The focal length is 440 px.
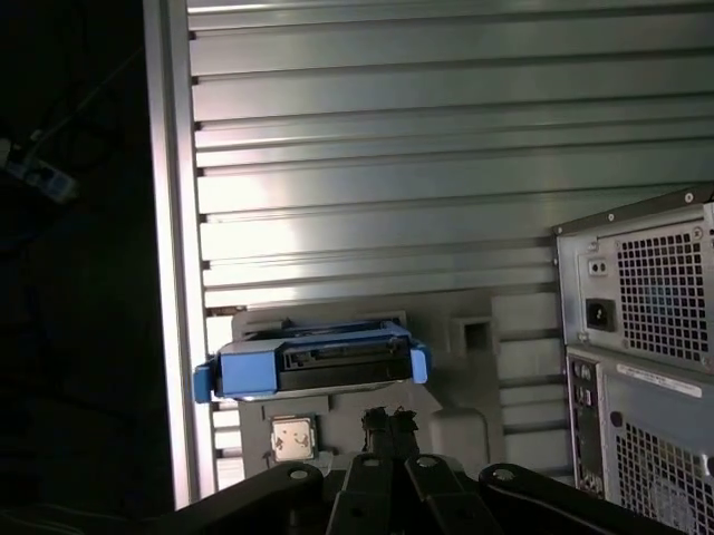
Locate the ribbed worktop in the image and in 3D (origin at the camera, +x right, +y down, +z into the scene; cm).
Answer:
(446, 167), at (7.7, -9.1, 37.9)

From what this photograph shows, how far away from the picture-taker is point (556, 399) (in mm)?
376

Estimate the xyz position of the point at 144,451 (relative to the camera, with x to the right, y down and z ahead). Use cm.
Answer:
(-56.8, 47.9, 116.9)

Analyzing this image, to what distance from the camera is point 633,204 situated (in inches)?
10.68

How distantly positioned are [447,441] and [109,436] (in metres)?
1.224

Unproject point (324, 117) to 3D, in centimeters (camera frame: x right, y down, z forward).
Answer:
(-2.8, -13.3, 37.8)

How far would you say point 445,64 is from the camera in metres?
0.382

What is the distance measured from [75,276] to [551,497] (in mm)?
1335

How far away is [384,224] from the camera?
0.377m

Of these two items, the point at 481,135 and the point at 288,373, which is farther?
the point at 481,135

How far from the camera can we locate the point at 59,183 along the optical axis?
1168 mm

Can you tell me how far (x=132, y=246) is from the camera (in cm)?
117.8

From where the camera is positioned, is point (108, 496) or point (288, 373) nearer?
point (288, 373)

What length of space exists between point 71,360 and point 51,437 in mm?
210

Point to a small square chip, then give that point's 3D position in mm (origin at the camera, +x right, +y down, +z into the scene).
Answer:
(293,437), at (-50, 131, 350)

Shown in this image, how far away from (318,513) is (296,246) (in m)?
0.287

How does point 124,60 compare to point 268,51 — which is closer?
point 268,51

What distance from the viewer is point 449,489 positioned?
9.6cm

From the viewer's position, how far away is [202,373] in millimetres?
209
